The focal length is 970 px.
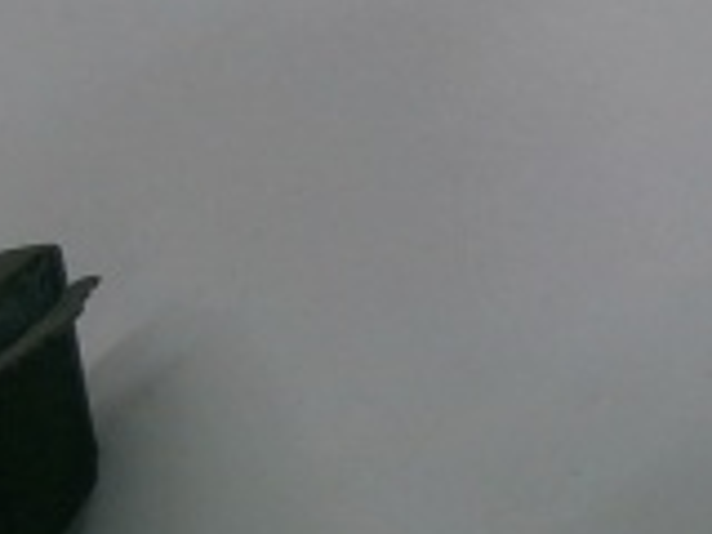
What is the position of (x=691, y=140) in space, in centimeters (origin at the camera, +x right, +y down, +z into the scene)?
(3.8, -1.4, 10.6)

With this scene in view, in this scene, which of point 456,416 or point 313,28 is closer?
point 456,416

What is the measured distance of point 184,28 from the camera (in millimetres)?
119

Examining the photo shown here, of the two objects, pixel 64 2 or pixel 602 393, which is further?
pixel 64 2

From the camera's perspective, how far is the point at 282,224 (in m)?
0.11

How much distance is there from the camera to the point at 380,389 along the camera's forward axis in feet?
0.32

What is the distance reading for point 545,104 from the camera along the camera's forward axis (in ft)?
0.36

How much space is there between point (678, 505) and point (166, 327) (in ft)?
0.18

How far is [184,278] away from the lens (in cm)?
10.5

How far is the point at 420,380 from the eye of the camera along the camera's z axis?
0.319ft

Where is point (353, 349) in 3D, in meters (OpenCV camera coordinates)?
(0.000, 0.008, 0.100)

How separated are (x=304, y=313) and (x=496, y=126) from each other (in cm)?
3.0

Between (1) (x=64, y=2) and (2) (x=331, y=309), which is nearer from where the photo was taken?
(2) (x=331, y=309)

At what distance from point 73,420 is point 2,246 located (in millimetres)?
31

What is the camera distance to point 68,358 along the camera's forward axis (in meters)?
0.08

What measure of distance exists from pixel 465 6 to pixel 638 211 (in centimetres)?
3.4

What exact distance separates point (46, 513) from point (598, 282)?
0.06m

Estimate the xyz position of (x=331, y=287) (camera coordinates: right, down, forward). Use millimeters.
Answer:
(-2, 2, 103)

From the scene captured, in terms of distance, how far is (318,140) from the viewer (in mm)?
110

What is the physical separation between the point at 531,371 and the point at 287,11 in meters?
0.05

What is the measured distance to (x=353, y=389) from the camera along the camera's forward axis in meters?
0.10
